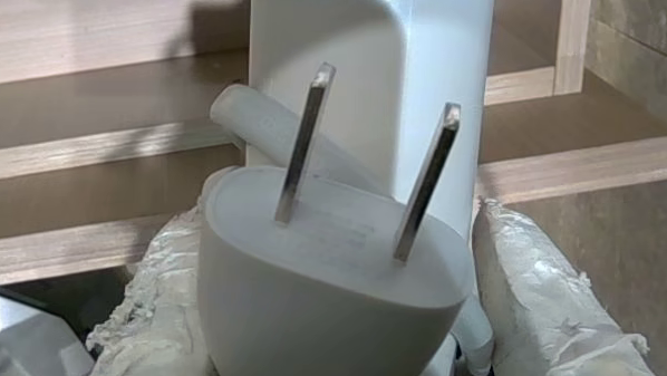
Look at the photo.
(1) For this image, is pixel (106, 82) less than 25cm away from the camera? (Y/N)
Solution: N
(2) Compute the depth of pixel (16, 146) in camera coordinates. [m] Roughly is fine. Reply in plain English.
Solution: From where the picture was taken, pixel (16, 146) is about 0.42m away.
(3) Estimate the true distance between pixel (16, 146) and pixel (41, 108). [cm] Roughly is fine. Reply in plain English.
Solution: In the real scene, pixel (16, 146) and pixel (41, 108) are separated by 6cm, point to point.
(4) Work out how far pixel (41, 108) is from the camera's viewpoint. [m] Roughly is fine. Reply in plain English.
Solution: Relative to the camera, pixel (41, 108) sits at a depth of 0.47m.
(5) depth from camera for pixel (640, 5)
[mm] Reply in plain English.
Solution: Looking through the camera, pixel (640, 5) is about 576mm away.
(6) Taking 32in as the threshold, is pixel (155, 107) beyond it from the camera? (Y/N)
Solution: N
